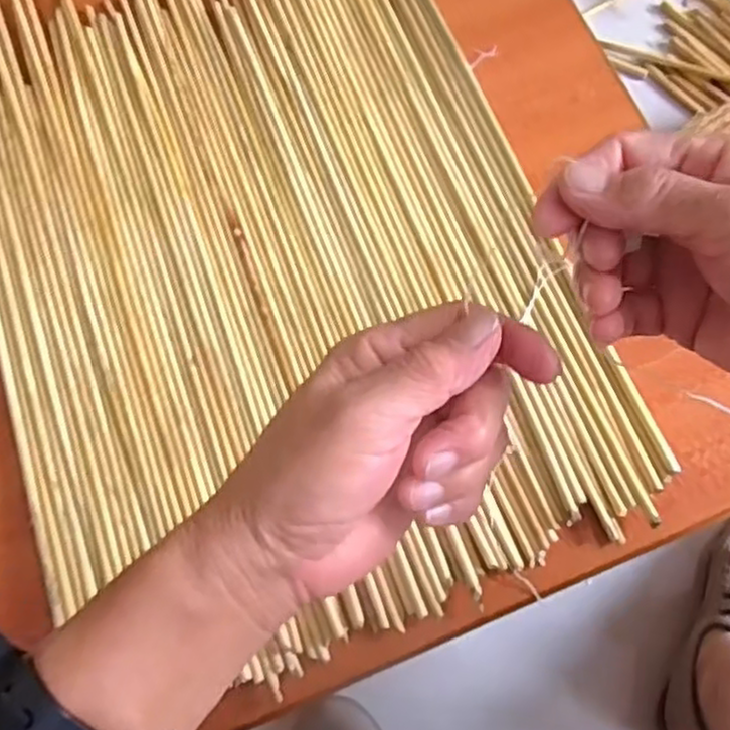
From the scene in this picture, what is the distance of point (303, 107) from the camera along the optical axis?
2.065 feet

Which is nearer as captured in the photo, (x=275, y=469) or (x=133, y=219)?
(x=275, y=469)

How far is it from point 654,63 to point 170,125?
57.8cm

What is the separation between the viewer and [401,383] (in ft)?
0.830

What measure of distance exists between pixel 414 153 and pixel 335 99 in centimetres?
9.1

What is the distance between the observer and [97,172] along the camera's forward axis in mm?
646

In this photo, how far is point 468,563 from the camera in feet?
1.556

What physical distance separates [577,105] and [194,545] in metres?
0.489

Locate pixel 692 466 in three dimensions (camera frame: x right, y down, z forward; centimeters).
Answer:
(22.7, 7.0, 47.8)

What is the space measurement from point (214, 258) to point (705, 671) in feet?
1.718

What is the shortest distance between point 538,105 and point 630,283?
367mm

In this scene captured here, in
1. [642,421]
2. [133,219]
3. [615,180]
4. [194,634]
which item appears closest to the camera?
[615,180]

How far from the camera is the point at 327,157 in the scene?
60.8 centimetres

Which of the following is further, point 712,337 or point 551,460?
point 551,460

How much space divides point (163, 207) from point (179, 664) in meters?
0.441

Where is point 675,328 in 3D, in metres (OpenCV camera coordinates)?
(0.125, -0.015, 0.278)

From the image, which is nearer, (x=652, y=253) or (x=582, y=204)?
(x=582, y=204)

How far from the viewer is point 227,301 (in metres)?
0.584

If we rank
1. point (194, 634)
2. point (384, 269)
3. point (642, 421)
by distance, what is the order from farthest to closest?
point (384, 269)
point (642, 421)
point (194, 634)

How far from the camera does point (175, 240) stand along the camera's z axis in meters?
0.613

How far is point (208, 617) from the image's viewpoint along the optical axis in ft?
0.861

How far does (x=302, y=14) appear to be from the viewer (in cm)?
66.0

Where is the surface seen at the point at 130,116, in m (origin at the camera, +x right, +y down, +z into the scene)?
(-0.195, -0.212, 0.661)
